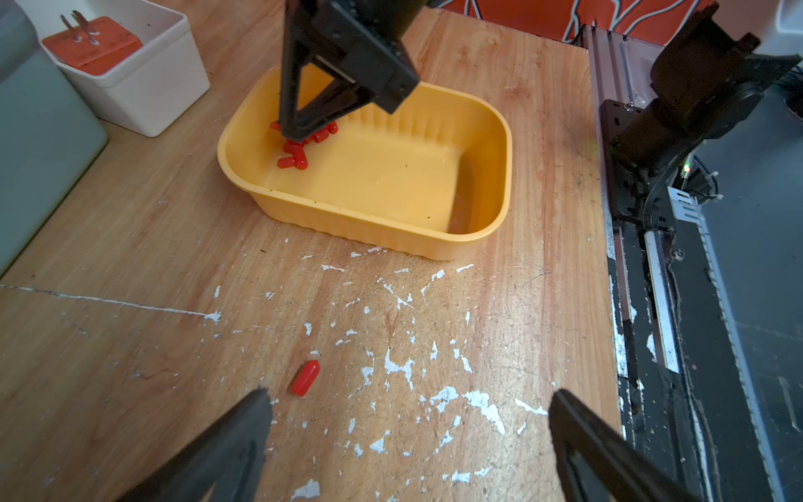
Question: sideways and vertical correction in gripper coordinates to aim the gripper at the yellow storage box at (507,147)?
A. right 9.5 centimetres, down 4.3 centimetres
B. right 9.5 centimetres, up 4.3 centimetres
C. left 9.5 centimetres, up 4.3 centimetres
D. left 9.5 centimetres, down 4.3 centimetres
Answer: B

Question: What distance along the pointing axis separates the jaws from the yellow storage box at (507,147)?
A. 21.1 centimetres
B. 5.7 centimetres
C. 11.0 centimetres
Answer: A

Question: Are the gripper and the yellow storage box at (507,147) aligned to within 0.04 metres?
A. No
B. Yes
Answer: A

